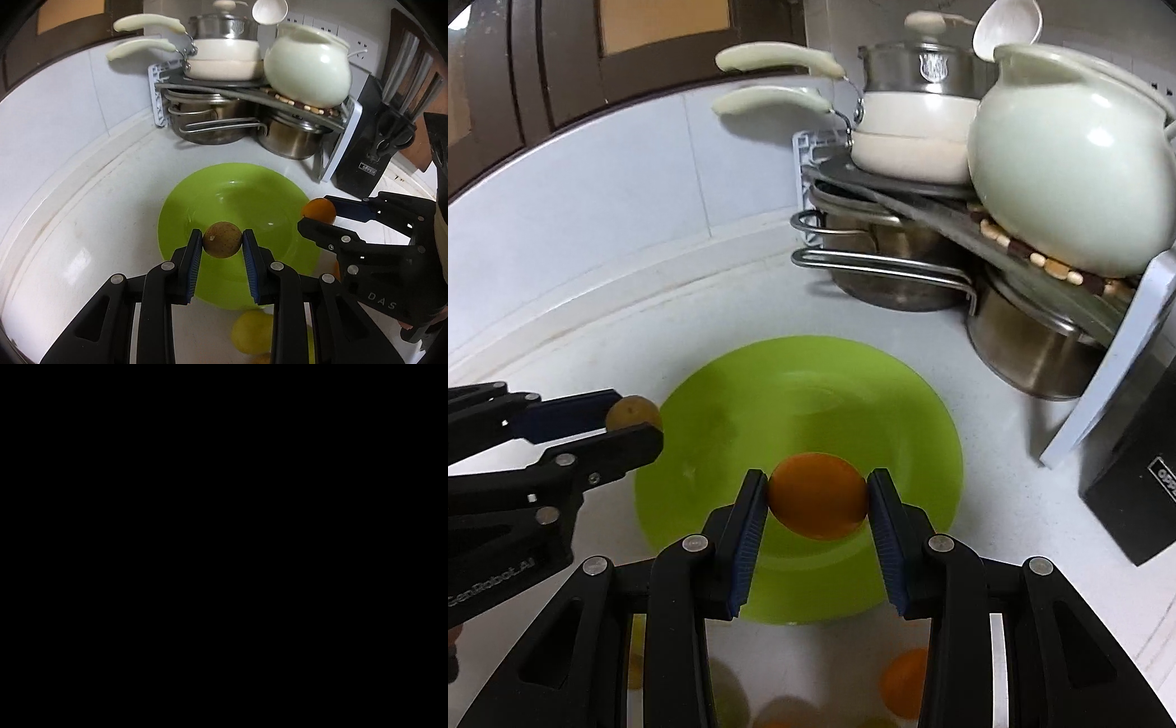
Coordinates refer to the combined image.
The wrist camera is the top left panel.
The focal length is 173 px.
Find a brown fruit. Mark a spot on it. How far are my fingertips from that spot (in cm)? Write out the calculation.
Where the fingertips would meet: pixel (221, 234), depth: about 13.1 cm
Brown fruit: pixel (222, 239), depth: about 11.3 cm
Forward = object depth - fingertip depth = 11.3 - 13.1 = -1.8 cm
Right of the fingertips: about 0.0 cm
Down from the fingertips: about -0.1 cm
Distance = sqrt(forward^2 + right^2 + down^2) = sqrt((-1.8)^2 + 0.0^2 + (-0.1)^2) = 1.8 cm
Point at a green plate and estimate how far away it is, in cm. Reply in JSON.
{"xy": [179, 213], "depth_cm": 22.8}
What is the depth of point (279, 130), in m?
0.31
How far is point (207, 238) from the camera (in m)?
0.12
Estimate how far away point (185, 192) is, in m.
0.25
